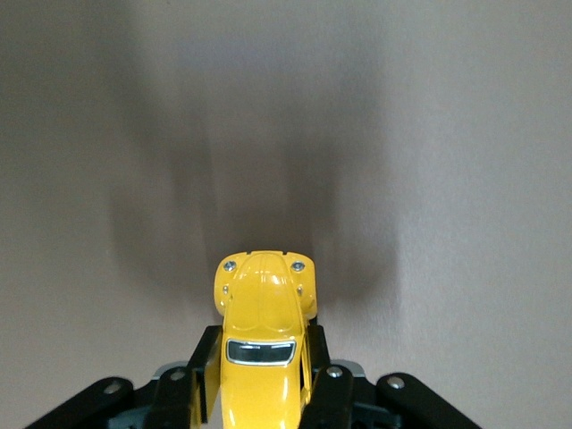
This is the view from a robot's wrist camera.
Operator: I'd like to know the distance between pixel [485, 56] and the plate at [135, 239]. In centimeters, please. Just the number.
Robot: no plate in view
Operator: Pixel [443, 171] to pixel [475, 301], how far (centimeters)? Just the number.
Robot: 6.3
